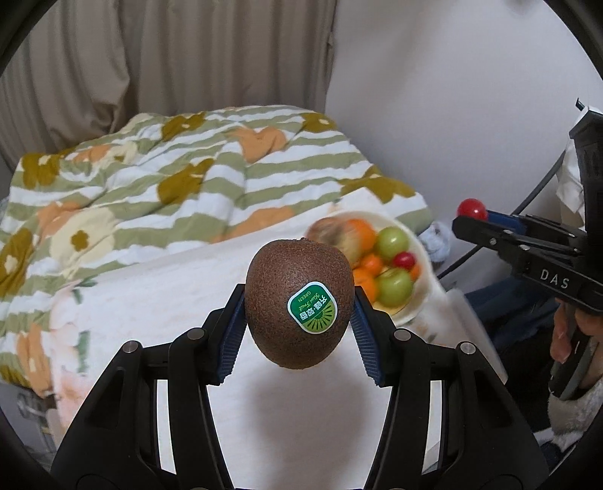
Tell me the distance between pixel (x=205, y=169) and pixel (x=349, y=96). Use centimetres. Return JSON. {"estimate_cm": 83}
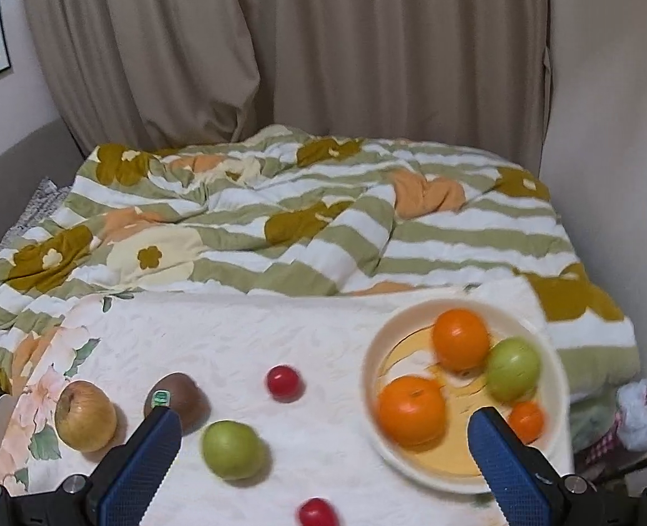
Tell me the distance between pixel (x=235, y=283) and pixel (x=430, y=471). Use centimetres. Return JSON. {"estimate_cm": 55}
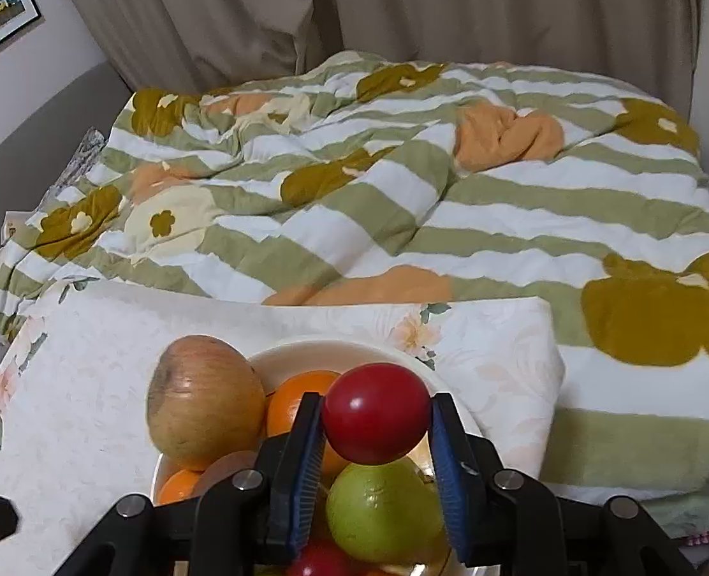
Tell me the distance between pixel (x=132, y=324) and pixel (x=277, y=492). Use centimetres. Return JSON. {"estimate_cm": 35}
